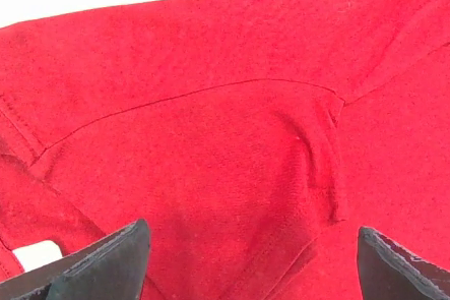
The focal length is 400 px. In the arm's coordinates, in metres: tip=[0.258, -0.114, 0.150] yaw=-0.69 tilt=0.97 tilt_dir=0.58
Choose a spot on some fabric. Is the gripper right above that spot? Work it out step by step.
Fabric: at (405, 95)
Going straight down, the gripper lands at: (183, 216)
Error right in the picture ≈ 0.190 m
Error up in the picture ≈ 0.103 m
Picture right, in the arm's axes = (cos(yaw), sin(yaw)) = (cos(-0.69), sin(-0.69)) = (0.771, -0.637)
Picture up, in the arm's axes = (-sin(yaw), cos(yaw)) = (0.637, 0.771)
Move = error right × picture right + error up × picture up = 0.190 × (0.771, -0.637) + 0.103 × (0.637, 0.771) = (0.212, -0.042) m
Goal = tip + move = (0.258, -0.114) + (0.212, -0.042) = (0.470, -0.156) m
Length of the move = √(0.212² + (-0.042)²) = 0.216 m
Lined up (within 0.02 m)? 0.216 ≥ 0.02, so no
